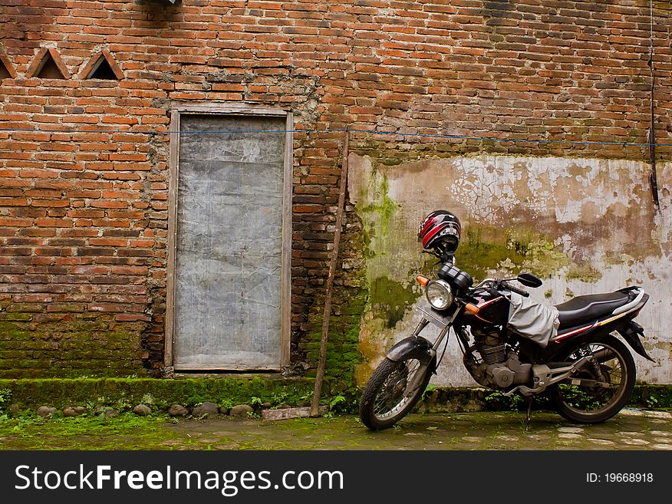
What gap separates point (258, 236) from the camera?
5.51 metres

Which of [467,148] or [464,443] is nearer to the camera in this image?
[464,443]

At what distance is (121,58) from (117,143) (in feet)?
2.46

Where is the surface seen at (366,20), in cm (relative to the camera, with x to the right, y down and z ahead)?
(27, -210, 555)

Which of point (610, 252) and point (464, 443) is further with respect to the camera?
point (610, 252)

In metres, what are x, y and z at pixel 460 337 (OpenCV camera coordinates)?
(0.95, 0.65, 4.65)

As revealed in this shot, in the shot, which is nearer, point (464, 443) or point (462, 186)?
point (464, 443)

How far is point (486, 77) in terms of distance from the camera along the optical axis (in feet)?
18.6

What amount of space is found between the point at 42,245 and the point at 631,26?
18.9 feet

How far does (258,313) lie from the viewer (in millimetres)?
5480

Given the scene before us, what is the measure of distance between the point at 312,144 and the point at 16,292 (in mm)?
2844

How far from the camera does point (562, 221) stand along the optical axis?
18.5 ft

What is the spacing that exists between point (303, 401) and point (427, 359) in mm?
1360

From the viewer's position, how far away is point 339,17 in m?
5.52

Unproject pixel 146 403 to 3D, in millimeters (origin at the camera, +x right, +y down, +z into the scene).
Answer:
(-1591, 1273, 5129)

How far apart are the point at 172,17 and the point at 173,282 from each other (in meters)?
2.33

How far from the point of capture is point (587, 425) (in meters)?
4.90

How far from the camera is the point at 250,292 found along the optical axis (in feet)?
18.0

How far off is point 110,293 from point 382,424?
2573 mm

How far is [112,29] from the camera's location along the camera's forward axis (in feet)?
17.5

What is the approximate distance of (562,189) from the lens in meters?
5.66
